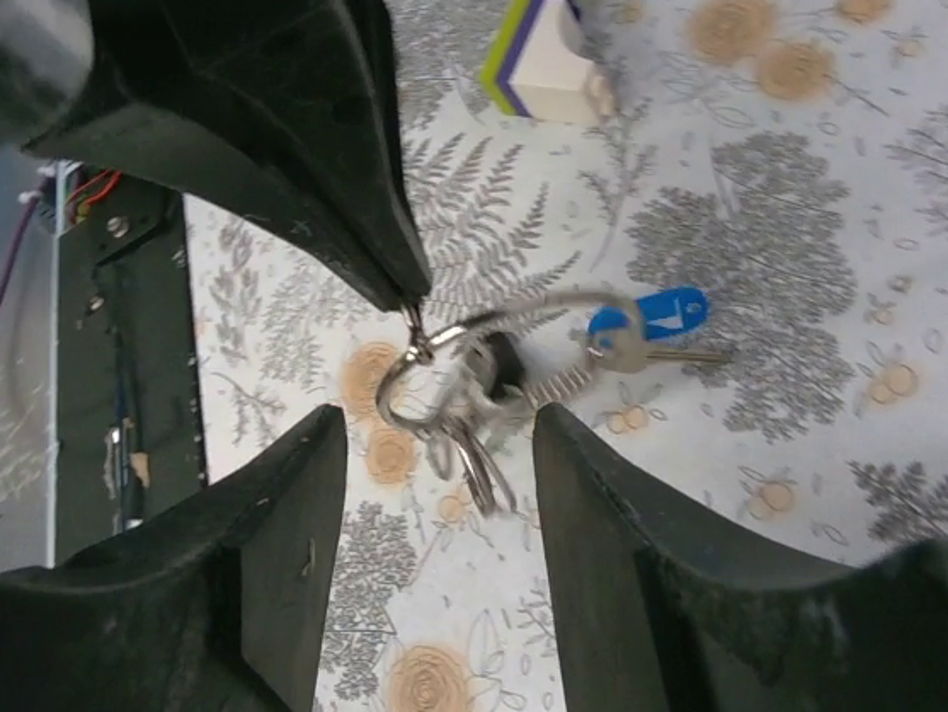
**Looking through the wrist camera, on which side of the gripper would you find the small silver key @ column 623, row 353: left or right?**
right

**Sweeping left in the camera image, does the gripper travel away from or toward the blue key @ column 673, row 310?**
away from

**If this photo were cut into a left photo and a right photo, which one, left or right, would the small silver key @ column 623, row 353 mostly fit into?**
right

